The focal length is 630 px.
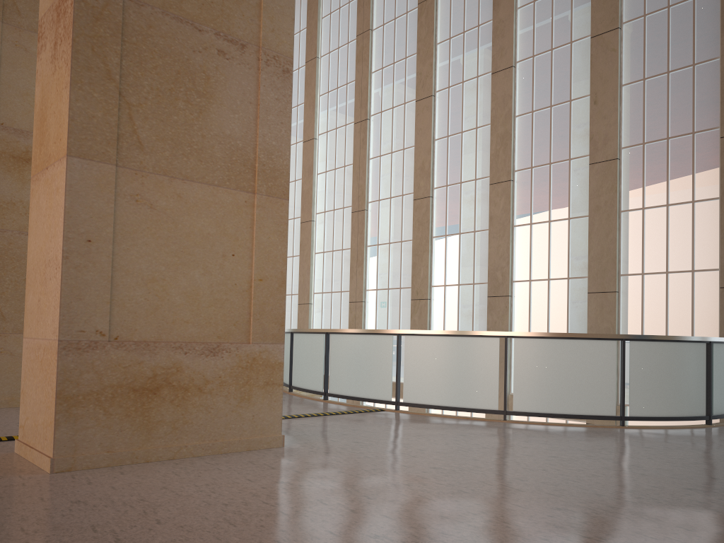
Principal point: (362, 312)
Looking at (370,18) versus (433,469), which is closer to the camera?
(433,469)

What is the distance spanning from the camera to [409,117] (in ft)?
73.7

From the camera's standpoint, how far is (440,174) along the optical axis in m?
21.2

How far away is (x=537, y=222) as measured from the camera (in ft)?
59.9

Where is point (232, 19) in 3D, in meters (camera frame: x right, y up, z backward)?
(-1.75, 3.96, -8.46)

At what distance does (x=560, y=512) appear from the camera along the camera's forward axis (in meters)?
5.78

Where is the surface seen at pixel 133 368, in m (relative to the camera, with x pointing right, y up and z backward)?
(-2.72, -0.67, -7.47)

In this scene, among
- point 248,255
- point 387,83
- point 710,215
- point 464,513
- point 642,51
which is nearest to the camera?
point 464,513

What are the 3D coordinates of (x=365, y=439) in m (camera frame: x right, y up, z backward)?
(0.05, -1.97, -9.69)

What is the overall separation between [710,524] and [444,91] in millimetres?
18307

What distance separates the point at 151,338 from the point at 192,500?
8.15 feet

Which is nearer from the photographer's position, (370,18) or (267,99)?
(267,99)

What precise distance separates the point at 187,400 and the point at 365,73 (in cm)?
1938

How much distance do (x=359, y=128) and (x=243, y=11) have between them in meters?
16.0

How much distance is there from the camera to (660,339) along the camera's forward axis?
1199cm

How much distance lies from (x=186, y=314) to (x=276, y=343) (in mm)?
1413

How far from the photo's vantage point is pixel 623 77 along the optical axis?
1653cm

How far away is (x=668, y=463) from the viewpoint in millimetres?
8365

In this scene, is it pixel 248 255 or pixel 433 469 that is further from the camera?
pixel 248 255

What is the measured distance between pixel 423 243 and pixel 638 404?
10.8m

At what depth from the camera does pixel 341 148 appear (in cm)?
2528

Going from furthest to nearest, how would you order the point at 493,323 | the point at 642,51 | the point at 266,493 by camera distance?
the point at 493,323, the point at 642,51, the point at 266,493

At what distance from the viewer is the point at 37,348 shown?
7514 millimetres
